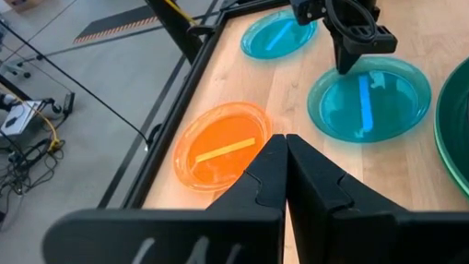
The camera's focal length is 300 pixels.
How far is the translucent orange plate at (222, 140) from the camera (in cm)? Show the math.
True span ≈ 15.5 cm
Opposite edges: (187, 185), (251, 103)
Apparent span = √((251 - 187)² + (185 - 103)²) = 104 px
Depth = focal length × true span / apparent span = 300 × 15.5 / 104 = 44.7 cm
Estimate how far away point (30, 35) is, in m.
4.669
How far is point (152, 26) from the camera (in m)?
3.285
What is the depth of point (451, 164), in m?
0.257
